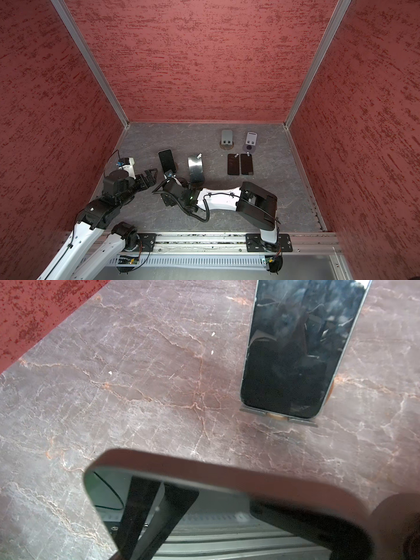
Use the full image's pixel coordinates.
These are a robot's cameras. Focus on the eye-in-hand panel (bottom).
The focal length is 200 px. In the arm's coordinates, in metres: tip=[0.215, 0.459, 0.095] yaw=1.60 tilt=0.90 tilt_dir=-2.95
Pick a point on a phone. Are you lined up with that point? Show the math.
Phone: pixel (299, 352)
Spot straight below the gripper: (231, 550)
Gap right in the image ≈ 0.065 m
Gap up in the image ≈ 0.130 m
Image right, in the arm's axes = (cos(yaw), sin(yaw)) = (cos(1.60), sin(1.60)) = (-0.029, 1.000)
Image up, in the arm's axes = (-sin(yaw), cos(yaw)) = (-1.000, -0.029)
Move = gap right · image right + gap up · image up = 0.065 · (-0.029, 1.000) + 0.130 · (-1.000, -0.029) = (-0.132, 0.061) m
Target = tip + move = (0.215, 0.459) + (-0.132, 0.061) = (0.083, 0.520) m
Distance to move = √((-0.132)² + 0.061²) = 0.145 m
Lined up (within 0.02 m)? 0.145 ≥ 0.02, so no
